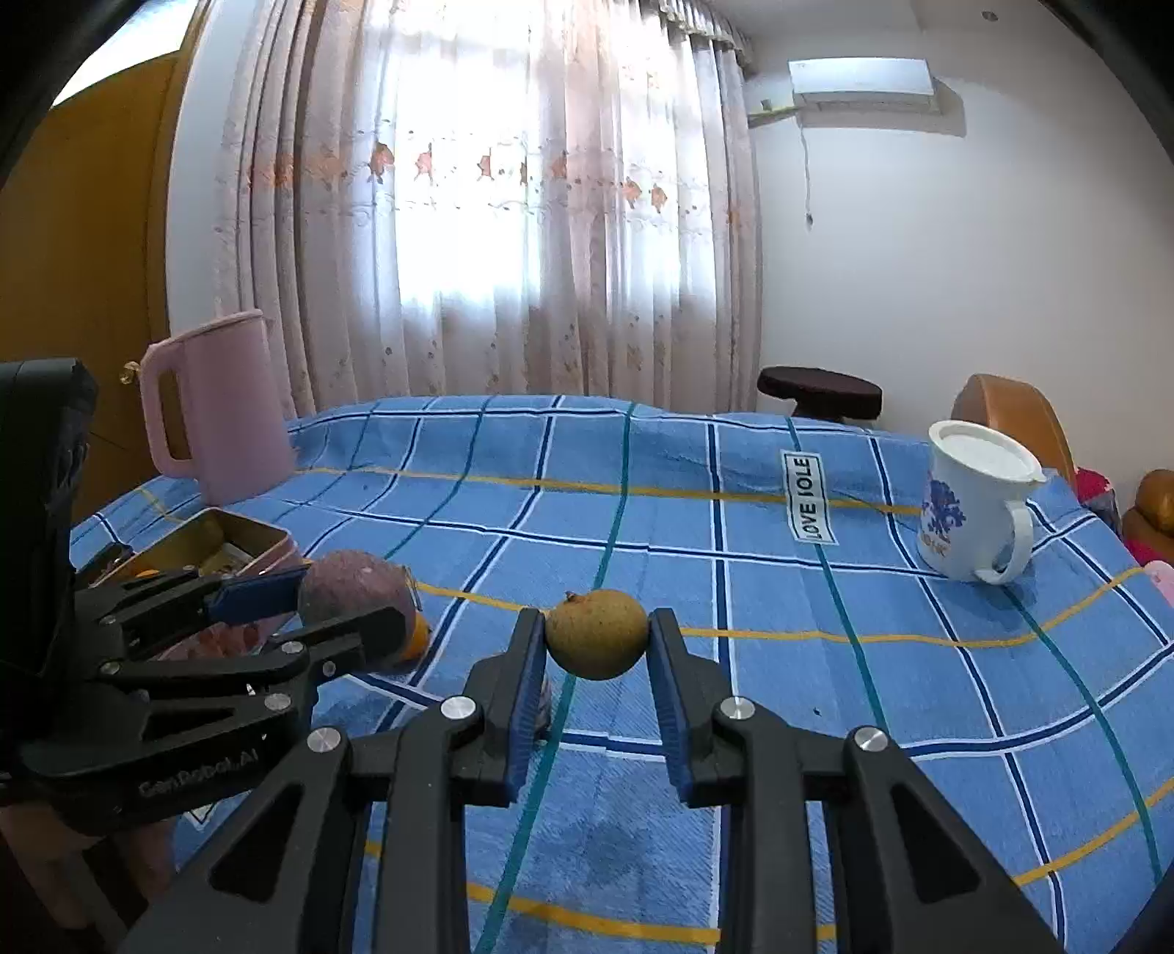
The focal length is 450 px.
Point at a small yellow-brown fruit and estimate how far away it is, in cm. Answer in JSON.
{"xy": [596, 634], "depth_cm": 10.8}
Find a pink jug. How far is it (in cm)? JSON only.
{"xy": [242, 455], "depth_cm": 40.0}
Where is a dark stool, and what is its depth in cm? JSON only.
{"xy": [829, 395], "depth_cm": 169.0}
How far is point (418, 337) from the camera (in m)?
1.116
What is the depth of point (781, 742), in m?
0.065
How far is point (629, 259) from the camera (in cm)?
152.3
